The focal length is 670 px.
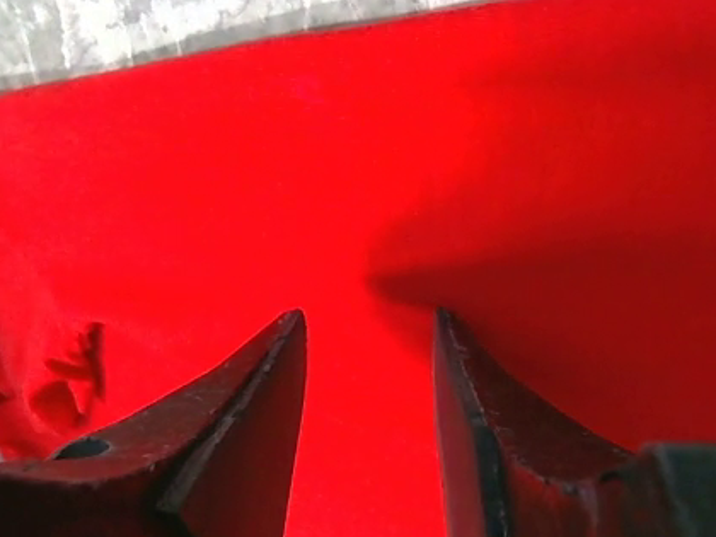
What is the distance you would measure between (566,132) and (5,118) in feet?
0.72

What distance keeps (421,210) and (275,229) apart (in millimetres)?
50

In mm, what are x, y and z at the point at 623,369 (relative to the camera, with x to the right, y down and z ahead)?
(50, 19, 125)

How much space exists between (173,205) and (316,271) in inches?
2.24

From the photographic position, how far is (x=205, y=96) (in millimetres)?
167

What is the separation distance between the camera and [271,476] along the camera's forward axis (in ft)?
0.38

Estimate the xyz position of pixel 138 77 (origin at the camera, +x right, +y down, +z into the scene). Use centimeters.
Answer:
(-5.9, -5.2, 18.3)

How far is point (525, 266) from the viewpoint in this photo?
127mm

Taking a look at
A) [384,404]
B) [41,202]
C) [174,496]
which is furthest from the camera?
[41,202]

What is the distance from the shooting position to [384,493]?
197 millimetres

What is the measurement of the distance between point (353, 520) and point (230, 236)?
0.10m

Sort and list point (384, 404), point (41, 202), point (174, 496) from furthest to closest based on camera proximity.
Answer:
point (41, 202)
point (384, 404)
point (174, 496)

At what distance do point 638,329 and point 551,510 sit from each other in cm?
8.3

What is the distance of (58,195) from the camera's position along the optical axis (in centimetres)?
24.8

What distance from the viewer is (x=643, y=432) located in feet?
0.42

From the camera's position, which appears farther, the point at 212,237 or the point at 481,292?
the point at 212,237

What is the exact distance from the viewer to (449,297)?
0.14 meters

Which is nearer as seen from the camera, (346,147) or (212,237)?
(346,147)

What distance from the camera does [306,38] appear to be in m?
0.14

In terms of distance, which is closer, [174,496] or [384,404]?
[174,496]

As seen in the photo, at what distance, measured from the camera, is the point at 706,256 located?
10.4 cm

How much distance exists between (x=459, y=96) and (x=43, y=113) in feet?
0.55

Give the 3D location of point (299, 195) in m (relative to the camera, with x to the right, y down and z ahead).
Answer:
(-0.014, -0.018, 0.162)
